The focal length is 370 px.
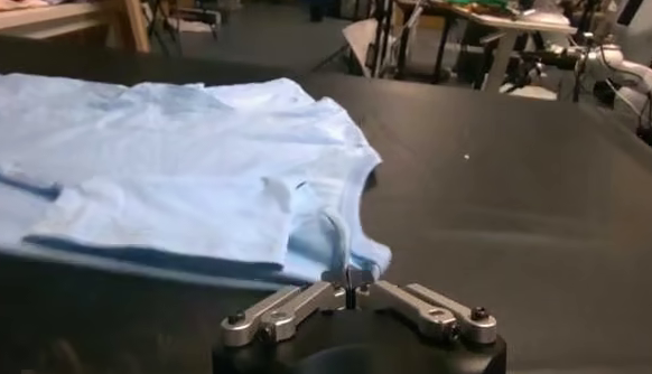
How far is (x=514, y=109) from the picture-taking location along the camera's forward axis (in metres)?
0.537

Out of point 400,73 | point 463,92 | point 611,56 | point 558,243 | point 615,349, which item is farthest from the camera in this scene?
point 400,73

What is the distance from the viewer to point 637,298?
24.9 cm

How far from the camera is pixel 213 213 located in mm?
252

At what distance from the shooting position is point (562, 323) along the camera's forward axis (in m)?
0.227

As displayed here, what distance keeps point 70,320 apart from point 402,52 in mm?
2128

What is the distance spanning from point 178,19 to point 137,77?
4.221 meters

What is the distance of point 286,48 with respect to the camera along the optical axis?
12.787ft

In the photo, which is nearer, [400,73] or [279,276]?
[279,276]

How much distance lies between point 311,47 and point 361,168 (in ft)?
13.167

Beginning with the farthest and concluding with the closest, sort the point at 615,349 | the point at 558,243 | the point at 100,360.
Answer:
the point at 558,243, the point at 615,349, the point at 100,360

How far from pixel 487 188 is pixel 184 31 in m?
4.502

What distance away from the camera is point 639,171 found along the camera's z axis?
1.319 feet

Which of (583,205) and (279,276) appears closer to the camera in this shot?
(279,276)

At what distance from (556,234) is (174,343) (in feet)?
0.962

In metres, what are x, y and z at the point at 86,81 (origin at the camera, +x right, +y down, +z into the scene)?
(-0.330, -0.146, 0.506)

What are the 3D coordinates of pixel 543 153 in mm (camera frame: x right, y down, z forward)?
(253, -38, 423)

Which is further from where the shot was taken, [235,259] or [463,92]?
[463,92]

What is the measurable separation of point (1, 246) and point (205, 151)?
15.9 centimetres

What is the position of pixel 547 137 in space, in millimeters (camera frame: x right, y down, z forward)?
(281, -63, 464)

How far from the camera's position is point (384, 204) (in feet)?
1.046

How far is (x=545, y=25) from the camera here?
4.222 ft

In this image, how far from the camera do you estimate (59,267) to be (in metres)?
0.236
